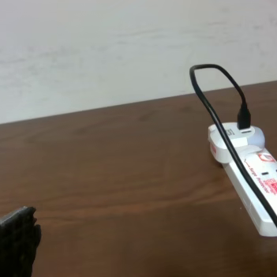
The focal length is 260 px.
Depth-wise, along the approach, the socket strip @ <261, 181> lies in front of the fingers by eighteen centimetres.
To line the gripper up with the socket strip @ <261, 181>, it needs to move twelve centimetres to the right.
